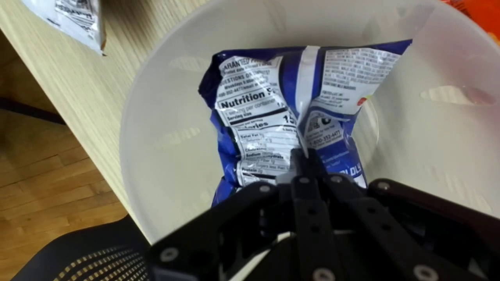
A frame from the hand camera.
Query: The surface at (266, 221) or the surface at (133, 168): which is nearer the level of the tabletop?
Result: The surface at (133, 168).
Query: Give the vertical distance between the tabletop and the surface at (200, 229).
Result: 14.1 centimeters.
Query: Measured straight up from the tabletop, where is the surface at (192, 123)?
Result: 3.2 centimeters.
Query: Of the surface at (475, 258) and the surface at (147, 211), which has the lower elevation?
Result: The surface at (147, 211).
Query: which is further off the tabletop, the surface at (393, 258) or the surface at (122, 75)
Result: The surface at (393, 258).
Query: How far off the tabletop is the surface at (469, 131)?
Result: 0.0 centimeters.
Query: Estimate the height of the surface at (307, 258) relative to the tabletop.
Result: 15.3 centimeters.
